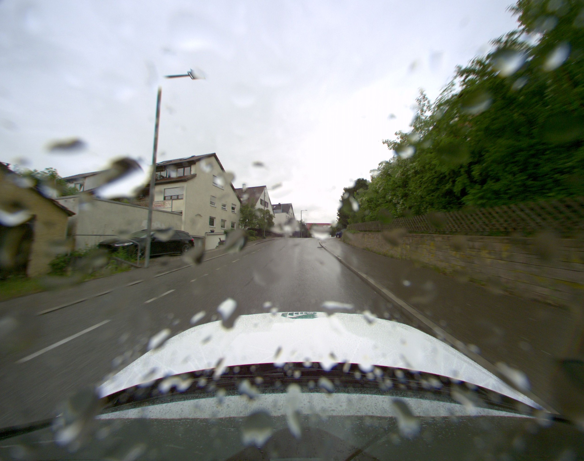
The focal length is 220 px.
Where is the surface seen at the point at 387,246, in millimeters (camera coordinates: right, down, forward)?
(4645, 871, 11090)

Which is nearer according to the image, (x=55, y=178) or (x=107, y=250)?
(x=107, y=250)

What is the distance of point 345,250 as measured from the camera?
1463 cm

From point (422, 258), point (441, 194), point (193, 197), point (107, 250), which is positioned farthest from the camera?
point (193, 197)

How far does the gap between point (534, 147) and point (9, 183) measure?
1550 cm

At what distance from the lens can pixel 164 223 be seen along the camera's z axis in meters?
14.0

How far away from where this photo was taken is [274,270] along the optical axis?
8398 millimetres

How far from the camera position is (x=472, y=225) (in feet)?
18.9

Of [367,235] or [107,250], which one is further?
[367,235]

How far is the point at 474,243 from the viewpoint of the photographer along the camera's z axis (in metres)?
5.57

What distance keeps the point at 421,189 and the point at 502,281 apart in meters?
5.42

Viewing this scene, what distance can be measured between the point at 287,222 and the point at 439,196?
53.3 meters

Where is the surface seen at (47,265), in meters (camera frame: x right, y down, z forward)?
(-9.75, 1.42, 8.58)

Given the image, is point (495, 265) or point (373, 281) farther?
point (373, 281)

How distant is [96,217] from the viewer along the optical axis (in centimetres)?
1032

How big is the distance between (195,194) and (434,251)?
78.9ft

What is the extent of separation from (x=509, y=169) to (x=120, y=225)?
15.6 m

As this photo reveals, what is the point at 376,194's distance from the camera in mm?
14484

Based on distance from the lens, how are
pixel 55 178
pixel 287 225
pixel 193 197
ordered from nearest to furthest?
1. pixel 55 178
2. pixel 193 197
3. pixel 287 225

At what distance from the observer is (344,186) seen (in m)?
40.1

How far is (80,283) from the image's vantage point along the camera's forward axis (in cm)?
615

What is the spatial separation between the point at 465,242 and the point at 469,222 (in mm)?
549

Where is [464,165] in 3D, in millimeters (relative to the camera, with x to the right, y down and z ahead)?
(5669, -2127, 7358)
